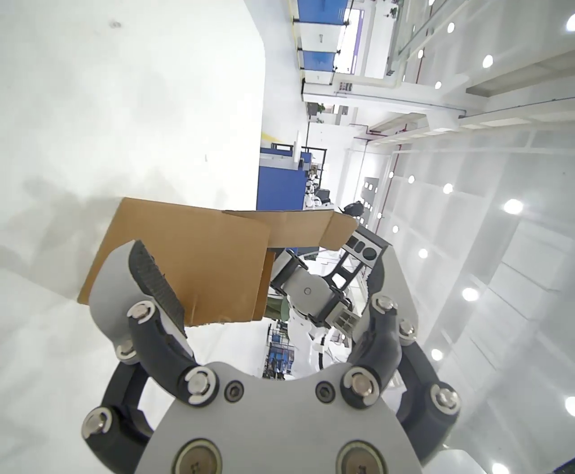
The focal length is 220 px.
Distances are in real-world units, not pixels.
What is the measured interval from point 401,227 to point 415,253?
97.8 centimetres

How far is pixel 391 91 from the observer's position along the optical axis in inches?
202.26

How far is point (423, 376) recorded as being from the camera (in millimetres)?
69

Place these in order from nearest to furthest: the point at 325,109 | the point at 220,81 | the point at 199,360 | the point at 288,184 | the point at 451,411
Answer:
the point at 451,411 < the point at 220,81 < the point at 199,360 < the point at 288,184 < the point at 325,109

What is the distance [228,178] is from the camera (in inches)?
14.66

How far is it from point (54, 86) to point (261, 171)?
42.50 inches

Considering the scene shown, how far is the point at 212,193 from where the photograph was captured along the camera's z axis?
0.318 metres

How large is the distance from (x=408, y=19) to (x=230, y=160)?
7.897 metres

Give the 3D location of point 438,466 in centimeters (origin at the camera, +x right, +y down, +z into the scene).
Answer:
(28.7, 40.5, 34.1)

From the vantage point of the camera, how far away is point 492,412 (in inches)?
136.18

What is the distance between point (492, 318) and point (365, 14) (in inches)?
313.40

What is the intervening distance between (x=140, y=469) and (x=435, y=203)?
7.026m

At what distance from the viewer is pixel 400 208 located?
22.009 feet

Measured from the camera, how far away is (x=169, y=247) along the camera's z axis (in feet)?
0.510

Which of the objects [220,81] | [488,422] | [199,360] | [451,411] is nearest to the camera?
[451,411]

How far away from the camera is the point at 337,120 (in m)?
6.616

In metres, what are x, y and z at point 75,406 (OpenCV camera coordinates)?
(-0.144, 0.115, 0.135)

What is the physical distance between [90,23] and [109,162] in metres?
0.081

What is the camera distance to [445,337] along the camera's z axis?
5.027 meters

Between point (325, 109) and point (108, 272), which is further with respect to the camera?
point (325, 109)

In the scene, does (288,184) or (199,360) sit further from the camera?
(288,184)

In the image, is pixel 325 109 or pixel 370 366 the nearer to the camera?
pixel 370 366

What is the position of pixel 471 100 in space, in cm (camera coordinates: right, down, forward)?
(453.8, -337.5, 468.9)
